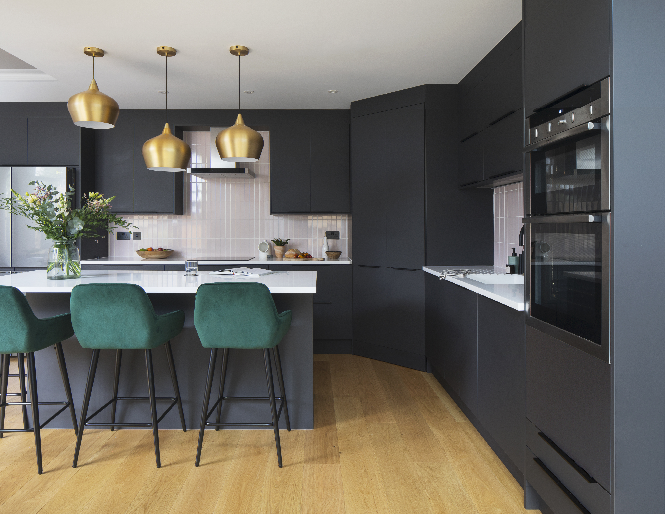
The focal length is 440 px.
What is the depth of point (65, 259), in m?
2.668
